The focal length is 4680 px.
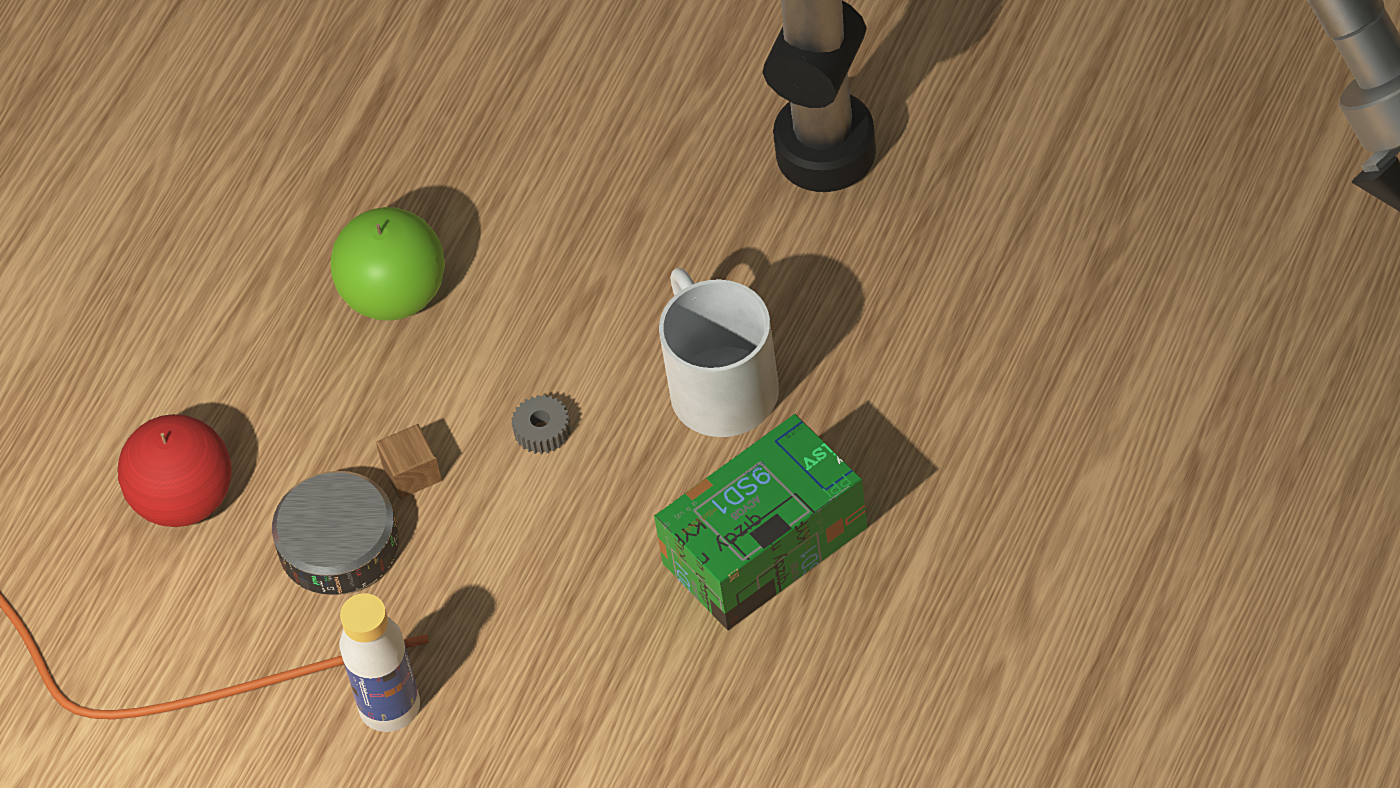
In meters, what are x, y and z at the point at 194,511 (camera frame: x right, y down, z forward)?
(-0.351, 0.082, 3.249)

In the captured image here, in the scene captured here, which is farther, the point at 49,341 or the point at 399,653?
the point at 49,341

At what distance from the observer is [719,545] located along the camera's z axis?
3.165 m

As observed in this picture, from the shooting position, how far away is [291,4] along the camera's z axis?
3541mm

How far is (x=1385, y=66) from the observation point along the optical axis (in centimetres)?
311.6

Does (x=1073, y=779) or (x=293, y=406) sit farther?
(x=293, y=406)

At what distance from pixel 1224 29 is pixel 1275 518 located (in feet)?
1.395

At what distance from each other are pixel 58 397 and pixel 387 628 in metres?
0.390

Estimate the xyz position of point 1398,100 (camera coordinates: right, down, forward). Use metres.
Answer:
(0.463, -0.195, 3.105)

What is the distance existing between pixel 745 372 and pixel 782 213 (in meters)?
0.199

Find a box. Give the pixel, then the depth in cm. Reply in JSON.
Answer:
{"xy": [761, 521], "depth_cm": 317.3}

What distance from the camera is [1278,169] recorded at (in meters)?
3.375

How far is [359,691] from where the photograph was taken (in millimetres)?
3144

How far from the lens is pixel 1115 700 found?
3145 millimetres

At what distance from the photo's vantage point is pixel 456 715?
318.4cm

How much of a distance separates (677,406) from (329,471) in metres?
0.248

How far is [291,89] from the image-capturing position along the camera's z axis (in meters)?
3.495

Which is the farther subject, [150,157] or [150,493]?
[150,157]
